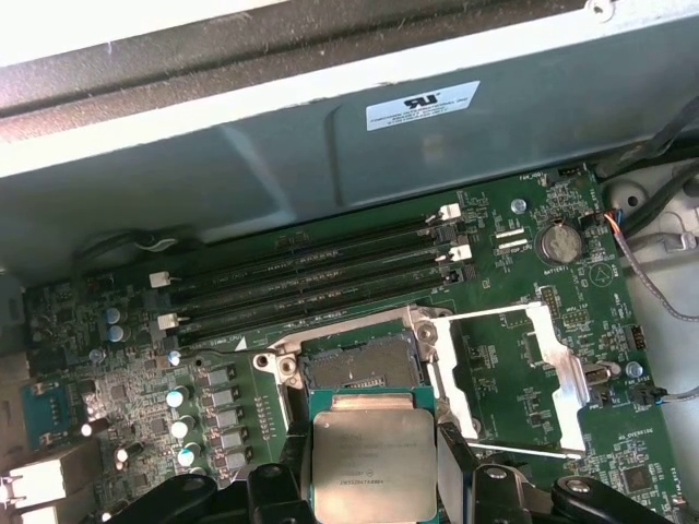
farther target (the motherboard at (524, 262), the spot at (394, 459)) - The motherboard at (524, 262).
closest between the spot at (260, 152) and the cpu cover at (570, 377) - The spot at (260, 152).
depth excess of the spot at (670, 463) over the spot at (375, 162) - 2.2 in.
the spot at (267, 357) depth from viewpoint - 8.5 in.
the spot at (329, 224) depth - 8.8 in.
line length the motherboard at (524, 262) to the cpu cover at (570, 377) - 3.0 in.
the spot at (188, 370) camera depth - 8.6 in.
